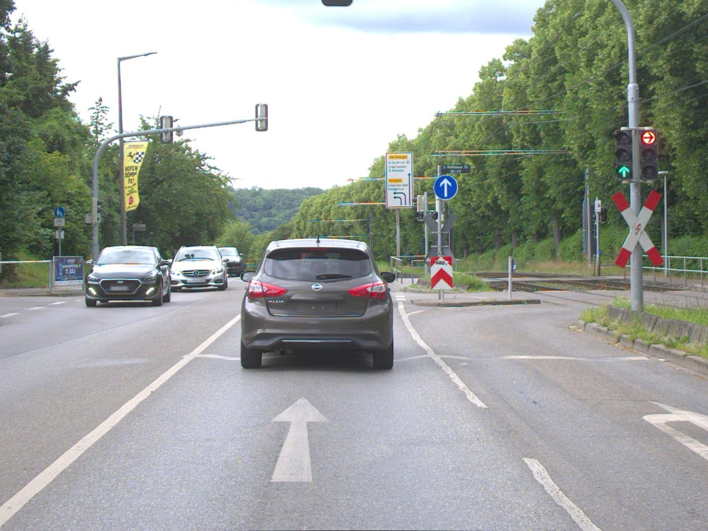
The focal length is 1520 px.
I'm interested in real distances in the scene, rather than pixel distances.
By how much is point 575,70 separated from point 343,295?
6167 cm

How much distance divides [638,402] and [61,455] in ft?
19.6

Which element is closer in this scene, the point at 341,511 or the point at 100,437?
the point at 341,511

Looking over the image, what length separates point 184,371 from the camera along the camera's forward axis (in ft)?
57.0

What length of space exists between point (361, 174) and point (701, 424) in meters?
56.1

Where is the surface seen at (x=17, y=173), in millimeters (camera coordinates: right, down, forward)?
(-11128, -3031, 50129)

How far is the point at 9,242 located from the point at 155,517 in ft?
140

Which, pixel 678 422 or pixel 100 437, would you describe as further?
pixel 678 422

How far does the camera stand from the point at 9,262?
4954 cm

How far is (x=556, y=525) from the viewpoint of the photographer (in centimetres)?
803

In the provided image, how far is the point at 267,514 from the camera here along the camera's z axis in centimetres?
822

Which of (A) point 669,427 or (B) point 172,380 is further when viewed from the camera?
(B) point 172,380

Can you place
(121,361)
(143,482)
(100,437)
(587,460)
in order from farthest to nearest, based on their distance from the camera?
(121,361) > (100,437) > (587,460) > (143,482)

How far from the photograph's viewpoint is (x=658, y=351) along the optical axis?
2046cm

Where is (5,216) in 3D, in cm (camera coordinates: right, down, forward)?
(-1050, -146, 4568)

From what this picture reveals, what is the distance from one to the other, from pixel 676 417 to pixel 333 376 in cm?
470

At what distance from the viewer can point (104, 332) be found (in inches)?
1024

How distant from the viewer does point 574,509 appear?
28.0ft

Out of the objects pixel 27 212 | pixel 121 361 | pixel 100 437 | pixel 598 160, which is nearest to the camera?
pixel 100 437

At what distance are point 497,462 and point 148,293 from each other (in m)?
26.2

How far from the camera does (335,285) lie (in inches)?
655

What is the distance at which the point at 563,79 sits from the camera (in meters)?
77.2

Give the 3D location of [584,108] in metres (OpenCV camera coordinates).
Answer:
(11.60, -7.86, 76.27)
